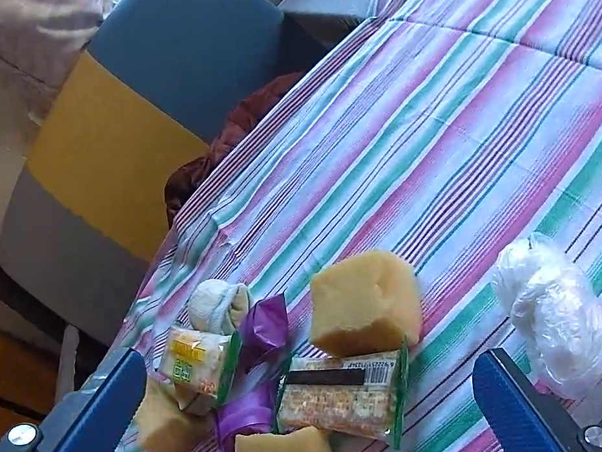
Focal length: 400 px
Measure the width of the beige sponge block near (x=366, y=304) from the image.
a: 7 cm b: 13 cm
a: 7 cm

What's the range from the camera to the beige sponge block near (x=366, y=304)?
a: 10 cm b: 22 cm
b: 22 cm

